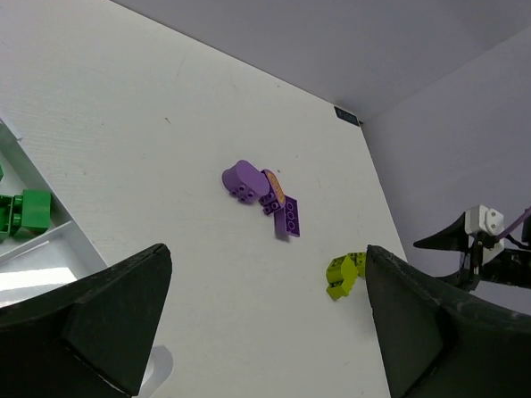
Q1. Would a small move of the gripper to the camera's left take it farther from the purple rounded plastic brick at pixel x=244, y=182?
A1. no

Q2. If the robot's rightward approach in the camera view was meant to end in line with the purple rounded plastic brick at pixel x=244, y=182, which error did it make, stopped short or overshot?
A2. overshot

